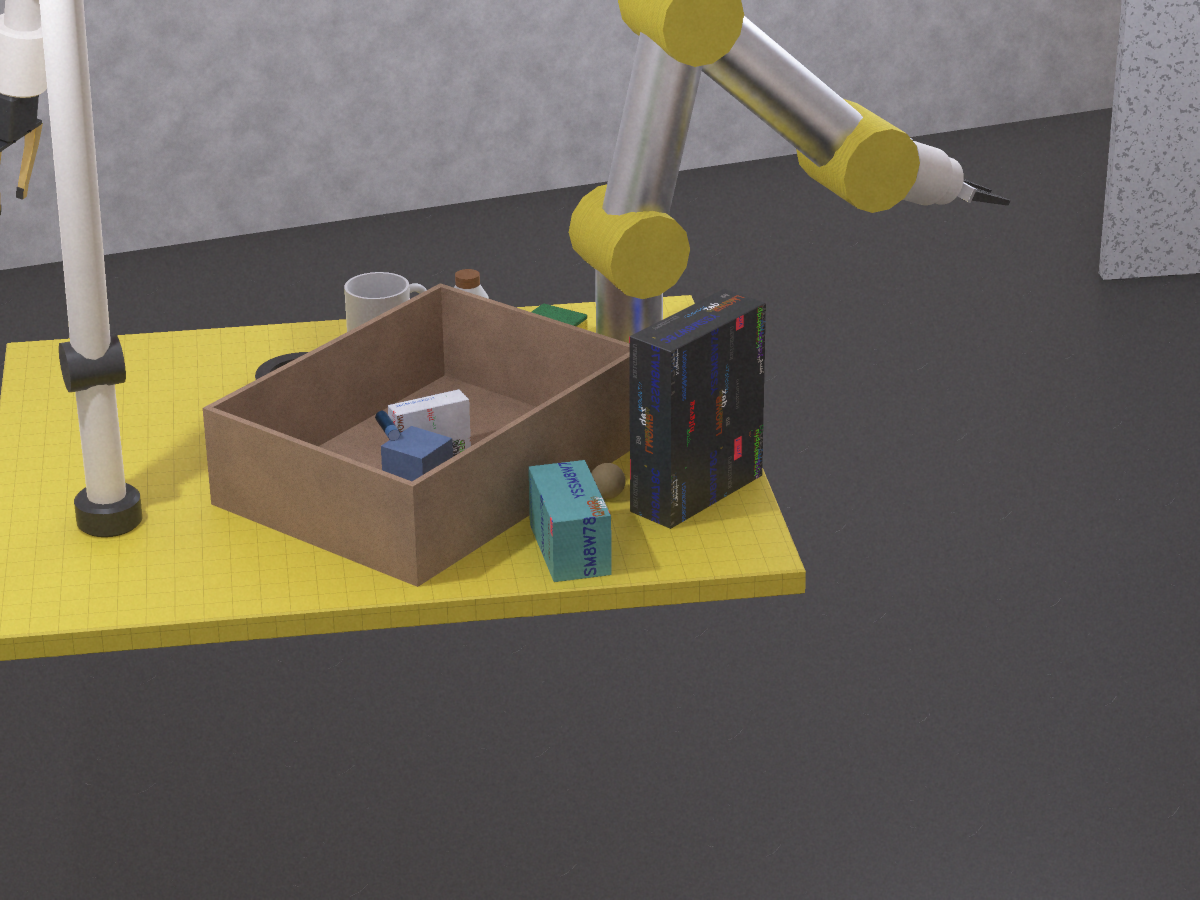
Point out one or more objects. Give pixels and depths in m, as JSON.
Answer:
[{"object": "ball", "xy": [609, 480], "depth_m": 2.949}, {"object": "box", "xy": [570, 521], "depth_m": 2.787}]

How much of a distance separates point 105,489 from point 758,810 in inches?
56.20

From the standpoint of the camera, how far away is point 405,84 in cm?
587.3

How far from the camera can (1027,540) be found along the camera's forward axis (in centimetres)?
468.9

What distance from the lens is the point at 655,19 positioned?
302.2 centimetres

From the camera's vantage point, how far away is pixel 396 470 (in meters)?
2.966

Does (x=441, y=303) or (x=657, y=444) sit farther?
(x=441, y=303)

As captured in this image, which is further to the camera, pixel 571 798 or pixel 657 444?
pixel 571 798

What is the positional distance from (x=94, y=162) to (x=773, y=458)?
242.4 centimetres

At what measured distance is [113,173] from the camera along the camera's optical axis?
5.737 meters

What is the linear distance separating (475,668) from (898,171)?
57.73 inches

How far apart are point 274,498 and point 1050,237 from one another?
3.270 m

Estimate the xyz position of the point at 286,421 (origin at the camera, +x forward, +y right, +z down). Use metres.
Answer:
(3.025, -0.353, -0.032)

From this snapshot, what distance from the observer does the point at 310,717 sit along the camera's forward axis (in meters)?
4.224

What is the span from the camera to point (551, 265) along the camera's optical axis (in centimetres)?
573.9

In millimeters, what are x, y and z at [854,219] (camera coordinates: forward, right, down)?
(5941, 562, -509)

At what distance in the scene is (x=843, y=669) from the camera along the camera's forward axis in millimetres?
4330

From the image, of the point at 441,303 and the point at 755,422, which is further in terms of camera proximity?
the point at 441,303
